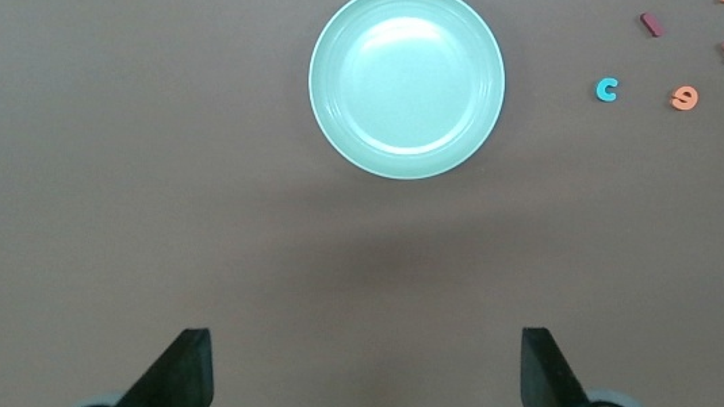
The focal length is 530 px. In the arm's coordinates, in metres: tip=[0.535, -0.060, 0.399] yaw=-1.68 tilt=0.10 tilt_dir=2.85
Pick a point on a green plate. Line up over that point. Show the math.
Green plate: pixel (406, 70)
Where the gripper would land: (397, 130)
Gap right in the picture ≈ 0.010 m
Gap up in the picture ≈ 0.061 m
Picture right, in the arm's axes = (cos(yaw), sin(yaw)) = (cos(-1.68), sin(-1.68)) = (-0.109, -0.994)
Picture up, in the arm's axes = (-sin(yaw), cos(yaw)) = (0.994, -0.109)
Move = gap right × picture right + gap up × picture up = 0.010 × (-0.109, -0.994) + 0.061 × (0.994, -0.109) = (0.060, -0.017) m
Target = tip + move = (0.535, -0.060) + (0.060, -0.017) = (0.595, -0.077) m
Length of the move = √(0.060² + (-0.017)²) = 0.062 m
Lined up before moving (within 0.02 m)? 0.062 ≥ 0.02, so no
